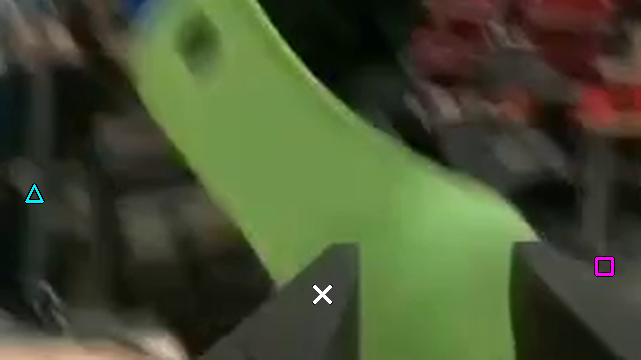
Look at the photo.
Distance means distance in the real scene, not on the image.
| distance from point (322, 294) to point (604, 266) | 12.5 feet |
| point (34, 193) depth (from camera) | 8.6 feet |
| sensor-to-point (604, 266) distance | 11.9 feet |
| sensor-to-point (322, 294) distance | 0.3 feet |
